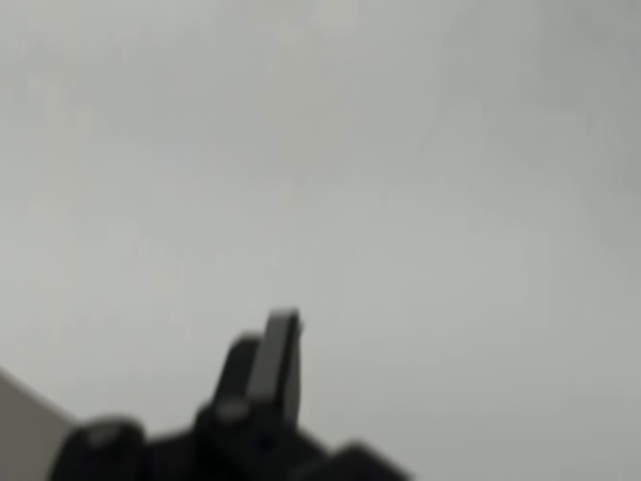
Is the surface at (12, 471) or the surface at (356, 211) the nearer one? The surface at (356, 211)
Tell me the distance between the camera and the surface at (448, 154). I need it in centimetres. 48.1 cm
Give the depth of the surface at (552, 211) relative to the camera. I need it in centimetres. 48.3 cm
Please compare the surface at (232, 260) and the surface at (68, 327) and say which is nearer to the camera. The surface at (232, 260)
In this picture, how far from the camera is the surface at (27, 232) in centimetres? 62.4 cm
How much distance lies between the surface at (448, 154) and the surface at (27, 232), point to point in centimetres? 36.8 cm
